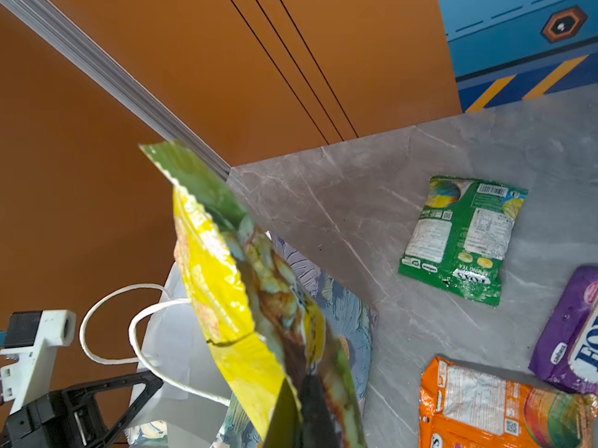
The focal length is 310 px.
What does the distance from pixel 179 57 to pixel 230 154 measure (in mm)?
283

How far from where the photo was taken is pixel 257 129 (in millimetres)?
727

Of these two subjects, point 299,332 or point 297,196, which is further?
point 297,196

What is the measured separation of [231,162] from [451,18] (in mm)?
618

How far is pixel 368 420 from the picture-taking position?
0.425 meters

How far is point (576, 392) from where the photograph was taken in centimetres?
32.5

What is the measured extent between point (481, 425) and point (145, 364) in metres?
0.357

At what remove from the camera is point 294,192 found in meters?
0.705

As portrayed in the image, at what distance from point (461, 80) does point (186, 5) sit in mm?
464

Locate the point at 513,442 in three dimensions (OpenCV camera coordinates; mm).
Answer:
(215, 205, 319)

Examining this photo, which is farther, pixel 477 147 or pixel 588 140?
pixel 477 147

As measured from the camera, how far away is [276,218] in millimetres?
701

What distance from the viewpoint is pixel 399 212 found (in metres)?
0.538

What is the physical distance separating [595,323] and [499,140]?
0.277 metres

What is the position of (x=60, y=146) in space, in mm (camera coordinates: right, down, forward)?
(-452, -138, 589)

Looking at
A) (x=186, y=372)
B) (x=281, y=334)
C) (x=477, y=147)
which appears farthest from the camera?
(x=477, y=147)

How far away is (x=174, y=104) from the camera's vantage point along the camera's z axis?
721mm

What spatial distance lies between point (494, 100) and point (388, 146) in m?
0.186

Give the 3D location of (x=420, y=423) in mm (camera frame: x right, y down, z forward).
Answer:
(146, 224, 381)

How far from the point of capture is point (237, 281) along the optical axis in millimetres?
84

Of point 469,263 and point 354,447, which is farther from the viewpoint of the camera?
point 469,263

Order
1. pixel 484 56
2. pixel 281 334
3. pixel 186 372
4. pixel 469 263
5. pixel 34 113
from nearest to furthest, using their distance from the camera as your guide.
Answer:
pixel 281 334
pixel 186 372
pixel 469 263
pixel 484 56
pixel 34 113

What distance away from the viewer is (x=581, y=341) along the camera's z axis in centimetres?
33.4
